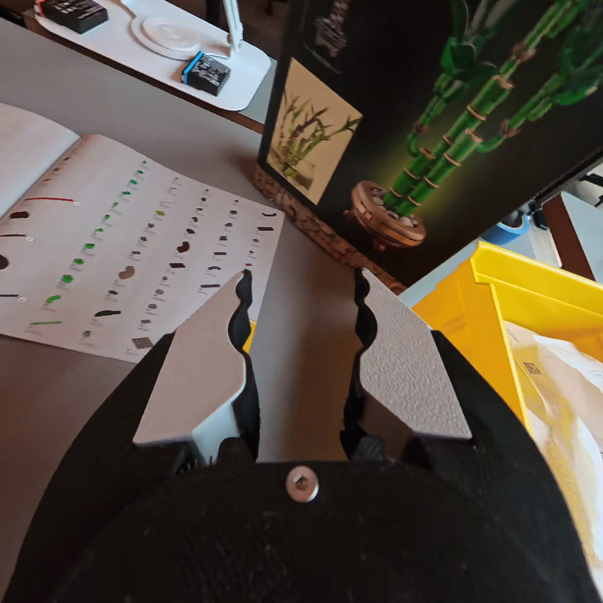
the yellow bin at (529, 307)–the dark lego set box at (438, 111) distance: 8in
the dark lego set box at (438, 111) z distance from camera: 6in
more distant of the spot at (575, 53) / the yellow bin at (529, 307): the yellow bin at (529, 307)
the spot at (132, 410) depth: 3in
depth at the spot at (119, 390): 3in
the spot at (280, 256) depth from viewpoint: 10in
camera depth of the spot at (214, 394): 3in
